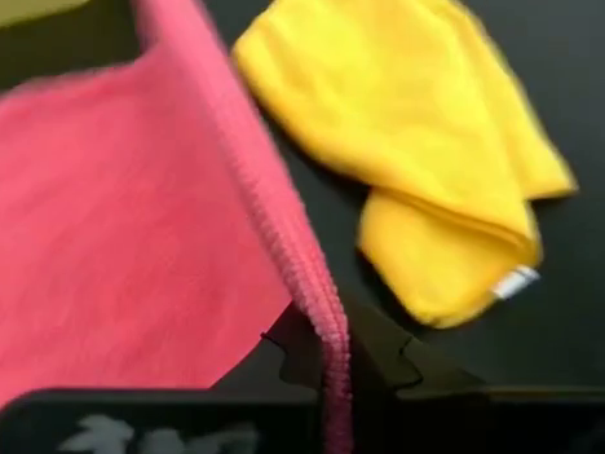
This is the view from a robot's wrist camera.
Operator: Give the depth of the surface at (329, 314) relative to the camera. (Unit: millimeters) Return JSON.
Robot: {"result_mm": 86}
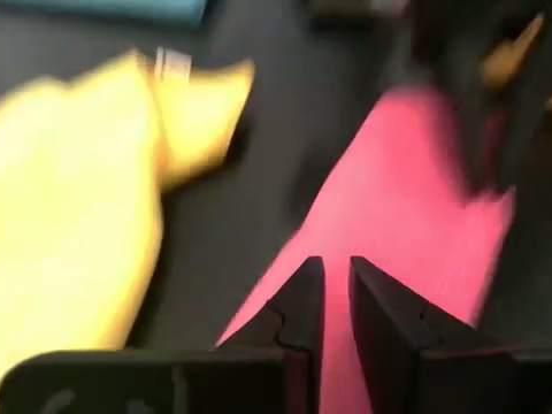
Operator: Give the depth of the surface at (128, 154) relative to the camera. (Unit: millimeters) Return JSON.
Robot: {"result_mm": 188}
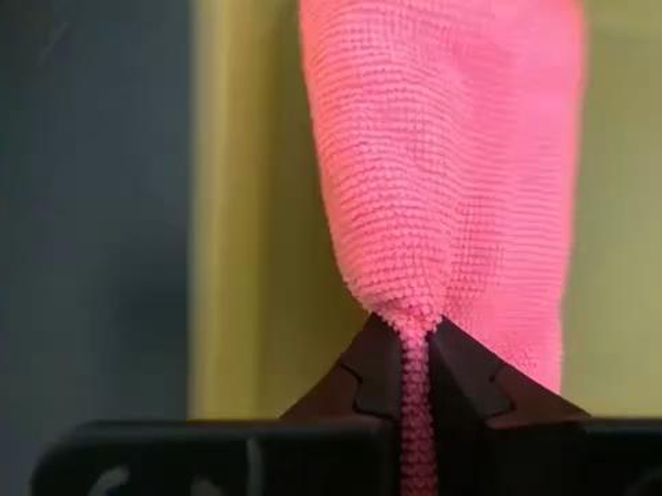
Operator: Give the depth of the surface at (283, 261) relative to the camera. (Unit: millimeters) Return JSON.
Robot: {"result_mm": 144}
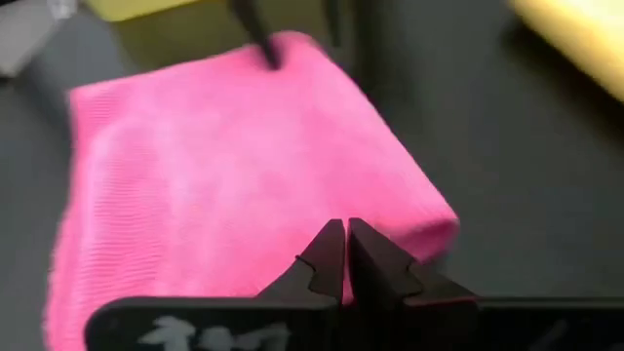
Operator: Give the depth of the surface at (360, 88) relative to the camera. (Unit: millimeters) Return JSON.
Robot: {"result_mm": 177}
